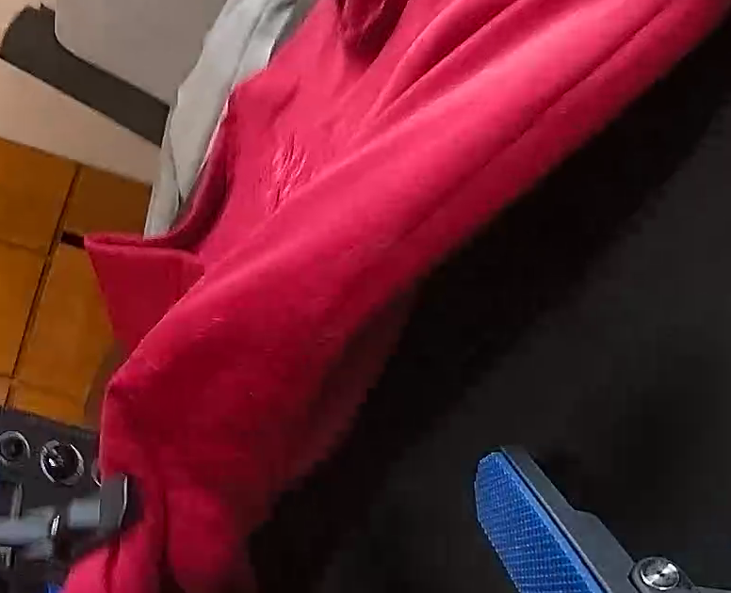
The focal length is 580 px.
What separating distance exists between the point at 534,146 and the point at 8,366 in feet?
4.695

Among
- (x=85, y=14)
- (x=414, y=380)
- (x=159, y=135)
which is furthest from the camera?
(x=159, y=135)

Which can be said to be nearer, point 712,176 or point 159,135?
point 712,176

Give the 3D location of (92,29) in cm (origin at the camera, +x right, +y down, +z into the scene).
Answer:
(-53.9, -55.7, 100.1)

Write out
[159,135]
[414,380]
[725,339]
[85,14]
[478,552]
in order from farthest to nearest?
[159,135] > [85,14] > [414,380] > [478,552] > [725,339]

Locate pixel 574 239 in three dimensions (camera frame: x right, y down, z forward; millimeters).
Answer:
(58, -15, 153)

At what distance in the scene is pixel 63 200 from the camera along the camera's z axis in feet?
5.084

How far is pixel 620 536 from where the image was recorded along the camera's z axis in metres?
0.111

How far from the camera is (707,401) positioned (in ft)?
0.345

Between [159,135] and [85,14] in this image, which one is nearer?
[85,14]

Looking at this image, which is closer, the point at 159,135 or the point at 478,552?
the point at 478,552

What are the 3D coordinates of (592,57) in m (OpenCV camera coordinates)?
(0.051, -0.050, 0.111)

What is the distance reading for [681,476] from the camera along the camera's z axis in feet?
0.342

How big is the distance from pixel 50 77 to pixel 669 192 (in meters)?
1.363

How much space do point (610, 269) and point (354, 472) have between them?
11.6 cm

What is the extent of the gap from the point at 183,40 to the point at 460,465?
42.33 inches

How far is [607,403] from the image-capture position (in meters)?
0.128

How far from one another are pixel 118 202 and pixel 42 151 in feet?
1.040

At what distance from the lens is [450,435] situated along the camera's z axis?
0.171 metres

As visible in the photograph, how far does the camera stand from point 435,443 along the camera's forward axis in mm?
175

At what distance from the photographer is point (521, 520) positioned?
0.099 metres

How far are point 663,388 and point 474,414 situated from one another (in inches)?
2.45

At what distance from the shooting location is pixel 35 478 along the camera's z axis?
0.781 ft
